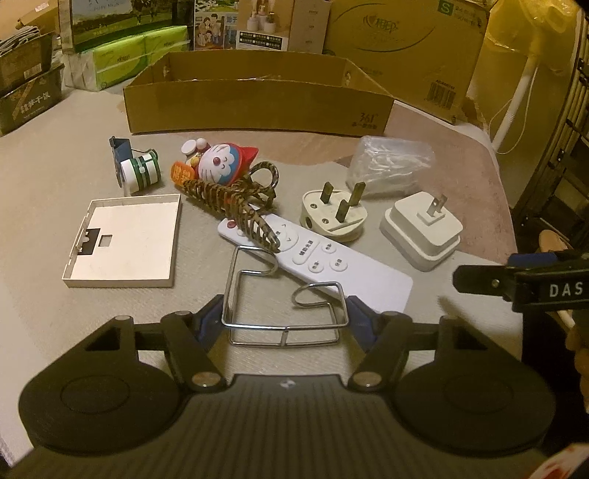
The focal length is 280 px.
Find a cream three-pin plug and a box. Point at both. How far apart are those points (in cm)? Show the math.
Cream three-pin plug: at (333, 217), depth ≈ 20.8 cm
Box: at (257, 99), depth ≈ 28.8 cm
Gap in the image plane ≈ 15.8 cm
Depth gap = 28.8 - 20.8 = 8.0 cm
Straight-line distance = sqrt(gap in the image plane^2 + depth gap^2) = sqrt(15.8^2 + 8.0^2) = 17.7 cm
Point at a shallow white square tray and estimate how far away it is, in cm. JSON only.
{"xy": [124, 243], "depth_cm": 18.6}
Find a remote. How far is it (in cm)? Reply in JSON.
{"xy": [316, 261], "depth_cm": 18.2}
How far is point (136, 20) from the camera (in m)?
0.417
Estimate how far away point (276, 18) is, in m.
0.383
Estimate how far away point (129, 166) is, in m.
0.207
